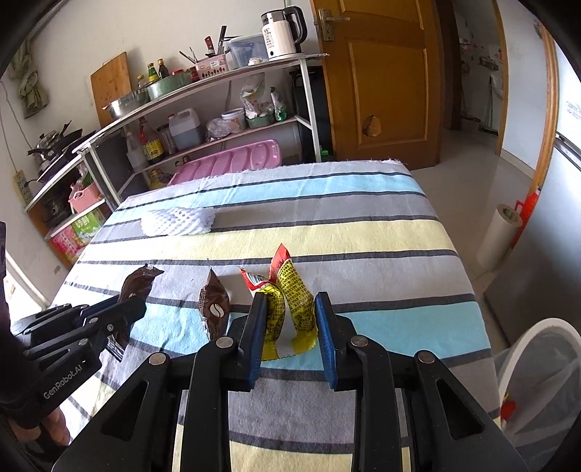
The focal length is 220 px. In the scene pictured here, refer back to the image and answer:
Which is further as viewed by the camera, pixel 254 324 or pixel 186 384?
pixel 254 324

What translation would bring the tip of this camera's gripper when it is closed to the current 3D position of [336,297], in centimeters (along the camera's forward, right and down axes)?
(3.9, 3.6, 0.5)

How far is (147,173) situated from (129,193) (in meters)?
0.19

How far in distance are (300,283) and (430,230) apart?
0.16 meters

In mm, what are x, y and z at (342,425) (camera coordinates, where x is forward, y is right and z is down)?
(100, 32, 110)

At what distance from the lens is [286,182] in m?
0.31

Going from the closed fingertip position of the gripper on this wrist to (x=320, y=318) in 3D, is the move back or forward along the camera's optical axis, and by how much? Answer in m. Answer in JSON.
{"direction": "back", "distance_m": 0.032}

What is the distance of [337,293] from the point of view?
17.1 cm

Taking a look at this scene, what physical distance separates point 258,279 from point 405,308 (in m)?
0.11

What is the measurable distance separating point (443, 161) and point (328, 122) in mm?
996

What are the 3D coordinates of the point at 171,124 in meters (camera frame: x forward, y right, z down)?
(0.935, -0.619, -0.627)

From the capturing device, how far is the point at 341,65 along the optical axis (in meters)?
0.77

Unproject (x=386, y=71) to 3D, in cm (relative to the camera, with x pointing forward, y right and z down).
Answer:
(80.0, 49.2, -87.3)

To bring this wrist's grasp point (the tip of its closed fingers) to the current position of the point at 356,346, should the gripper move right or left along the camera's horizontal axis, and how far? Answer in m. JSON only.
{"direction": "right", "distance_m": 0.024}

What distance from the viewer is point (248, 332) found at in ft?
0.28

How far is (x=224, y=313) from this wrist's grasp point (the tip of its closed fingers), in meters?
0.06

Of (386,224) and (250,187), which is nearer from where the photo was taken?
(386,224)

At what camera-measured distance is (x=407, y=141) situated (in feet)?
3.59

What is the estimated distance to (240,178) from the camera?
34.5 cm

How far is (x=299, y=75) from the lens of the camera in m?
1.00

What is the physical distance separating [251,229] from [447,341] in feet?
0.73

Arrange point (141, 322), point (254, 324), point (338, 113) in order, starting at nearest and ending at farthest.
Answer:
point (254, 324), point (141, 322), point (338, 113)

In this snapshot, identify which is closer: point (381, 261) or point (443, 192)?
point (381, 261)

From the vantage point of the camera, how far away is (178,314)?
0.592 feet

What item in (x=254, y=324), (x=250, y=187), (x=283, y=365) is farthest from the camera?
(x=250, y=187)

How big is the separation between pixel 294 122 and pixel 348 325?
130.2 centimetres

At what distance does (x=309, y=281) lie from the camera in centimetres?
18.5
